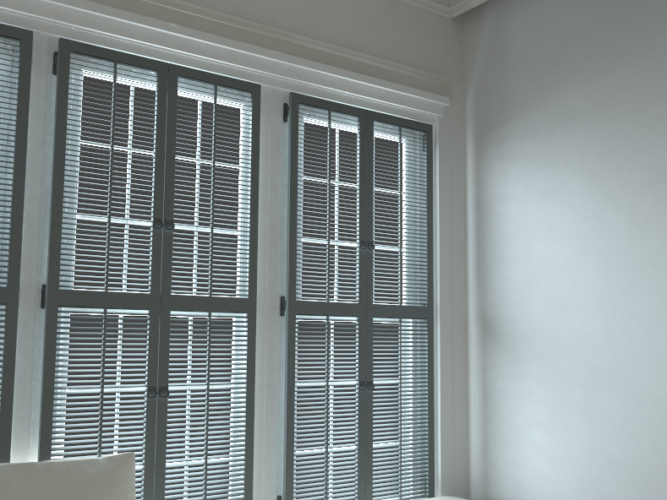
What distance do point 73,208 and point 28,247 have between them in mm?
217

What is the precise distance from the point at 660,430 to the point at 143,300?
2144 mm

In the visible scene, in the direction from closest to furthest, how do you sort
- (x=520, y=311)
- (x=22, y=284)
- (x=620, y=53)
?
(x=22, y=284) < (x=620, y=53) < (x=520, y=311)

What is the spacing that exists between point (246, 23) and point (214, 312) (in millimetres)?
1290

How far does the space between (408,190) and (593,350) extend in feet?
4.08

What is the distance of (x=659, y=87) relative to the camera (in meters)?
3.11

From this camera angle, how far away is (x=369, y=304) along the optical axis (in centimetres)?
361

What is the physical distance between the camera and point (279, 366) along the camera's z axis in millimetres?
3365

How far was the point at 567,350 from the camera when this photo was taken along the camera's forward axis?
11.1 feet

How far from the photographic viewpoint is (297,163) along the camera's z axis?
136 inches

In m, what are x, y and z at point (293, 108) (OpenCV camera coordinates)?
(-0.18, -0.65, 3.48)

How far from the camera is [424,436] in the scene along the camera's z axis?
379 cm

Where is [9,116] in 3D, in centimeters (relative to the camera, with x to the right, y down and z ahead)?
(-121, -50, 287)

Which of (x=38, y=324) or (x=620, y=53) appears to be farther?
(x=620, y=53)

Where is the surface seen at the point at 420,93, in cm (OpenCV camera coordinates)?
(46, -82, 392)

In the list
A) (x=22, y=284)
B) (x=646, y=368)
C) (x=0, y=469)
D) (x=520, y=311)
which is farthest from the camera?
(x=520, y=311)

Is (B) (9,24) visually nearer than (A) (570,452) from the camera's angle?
Yes

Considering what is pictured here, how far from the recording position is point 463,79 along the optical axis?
4.13 metres

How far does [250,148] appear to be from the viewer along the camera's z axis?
3.34m

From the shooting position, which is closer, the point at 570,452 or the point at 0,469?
the point at 0,469

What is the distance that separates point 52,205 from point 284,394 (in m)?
1.27

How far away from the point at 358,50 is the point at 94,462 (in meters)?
2.27

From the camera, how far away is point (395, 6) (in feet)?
12.9
